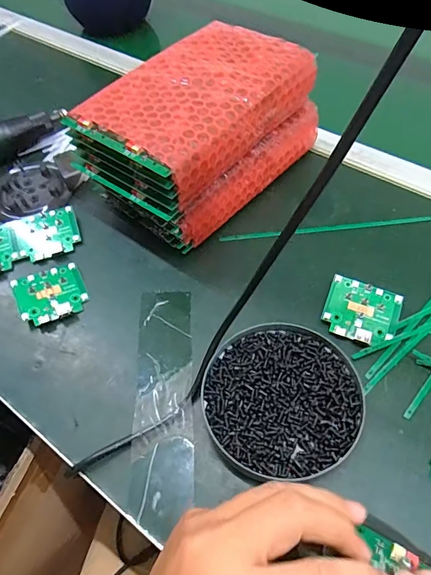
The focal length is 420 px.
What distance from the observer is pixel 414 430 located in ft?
0.990

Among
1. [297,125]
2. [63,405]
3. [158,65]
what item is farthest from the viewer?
[297,125]

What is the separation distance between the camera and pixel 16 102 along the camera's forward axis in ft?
2.017

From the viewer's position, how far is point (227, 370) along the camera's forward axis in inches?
12.31

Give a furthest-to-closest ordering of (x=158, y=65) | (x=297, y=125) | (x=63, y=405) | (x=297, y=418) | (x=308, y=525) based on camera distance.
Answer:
(x=297, y=125) > (x=158, y=65) > (x=63, y=405) > (x=297, y=418) > (x=308, y=525)

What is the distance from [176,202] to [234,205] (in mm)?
80

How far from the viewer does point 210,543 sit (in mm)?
191

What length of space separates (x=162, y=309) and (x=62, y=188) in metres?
0.194

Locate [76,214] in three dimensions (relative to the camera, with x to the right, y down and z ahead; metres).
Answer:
(-0.146, -0.076, 0.440)

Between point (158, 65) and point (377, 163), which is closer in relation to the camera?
point (158, 65)

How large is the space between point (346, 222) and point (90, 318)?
26.4 centimetres

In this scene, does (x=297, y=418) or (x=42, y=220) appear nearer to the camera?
(x=297, y=418)

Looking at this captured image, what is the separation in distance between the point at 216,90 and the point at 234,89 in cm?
1.6

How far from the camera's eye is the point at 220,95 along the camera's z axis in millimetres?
358

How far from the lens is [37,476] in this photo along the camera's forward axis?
0.436 metres

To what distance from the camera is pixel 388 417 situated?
0.308m

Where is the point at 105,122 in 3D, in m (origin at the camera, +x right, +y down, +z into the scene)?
(-0.090, -0.135, 0.344)

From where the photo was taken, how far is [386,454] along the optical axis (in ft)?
0.964

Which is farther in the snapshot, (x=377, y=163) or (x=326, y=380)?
(x=377, y=163)

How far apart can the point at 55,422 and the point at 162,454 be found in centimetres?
8.8

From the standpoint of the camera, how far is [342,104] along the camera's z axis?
28.64 inches

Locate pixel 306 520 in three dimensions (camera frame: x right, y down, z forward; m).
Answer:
(0.043, 0.110, 0.199)

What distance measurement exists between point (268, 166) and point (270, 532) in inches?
12.85
